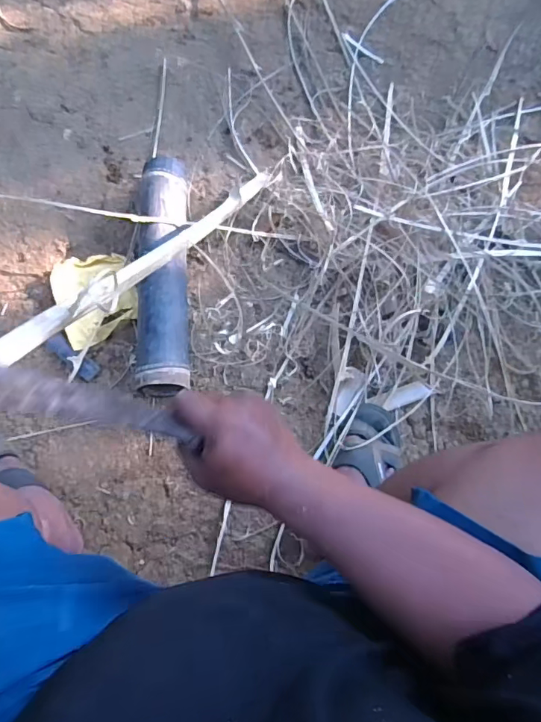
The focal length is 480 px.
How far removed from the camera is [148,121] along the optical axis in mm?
1118

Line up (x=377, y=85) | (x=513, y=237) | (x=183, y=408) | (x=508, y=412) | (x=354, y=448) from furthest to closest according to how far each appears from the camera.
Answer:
(x=377, y=85) → (x=513, y=237) → (x=508, y=412) → (x=354, y=448) → (x=183, y=408)

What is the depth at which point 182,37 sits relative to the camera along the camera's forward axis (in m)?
1.243

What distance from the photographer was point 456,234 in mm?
971

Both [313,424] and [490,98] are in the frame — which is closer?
[313,424]

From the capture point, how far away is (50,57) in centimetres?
119.5

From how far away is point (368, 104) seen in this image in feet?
3.817

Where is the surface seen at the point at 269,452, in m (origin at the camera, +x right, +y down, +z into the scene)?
(-0.001, 0.074, 0.393)

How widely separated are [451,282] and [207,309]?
0.484m

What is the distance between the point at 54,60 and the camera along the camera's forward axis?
1.192 meters

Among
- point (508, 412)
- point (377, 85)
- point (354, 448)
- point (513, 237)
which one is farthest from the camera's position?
point (377, 85)

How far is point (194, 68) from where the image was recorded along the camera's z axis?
1.161 meters

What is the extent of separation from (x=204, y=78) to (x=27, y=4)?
55.8 cm

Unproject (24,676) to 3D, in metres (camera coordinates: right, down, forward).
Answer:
(-0.186, 0.239, 0.373)

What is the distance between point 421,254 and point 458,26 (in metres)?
0.853

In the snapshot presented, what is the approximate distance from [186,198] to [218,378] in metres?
0.372

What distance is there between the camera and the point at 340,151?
109.7 centimetres

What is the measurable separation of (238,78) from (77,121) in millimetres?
398

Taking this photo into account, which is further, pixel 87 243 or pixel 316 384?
pixel 87 243

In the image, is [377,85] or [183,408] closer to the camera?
[183,408]

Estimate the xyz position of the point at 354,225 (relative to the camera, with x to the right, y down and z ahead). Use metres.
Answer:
(0.173, -0.277, 0.979)

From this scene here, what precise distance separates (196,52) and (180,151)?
31.3 cm

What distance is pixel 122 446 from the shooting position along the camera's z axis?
0.870m
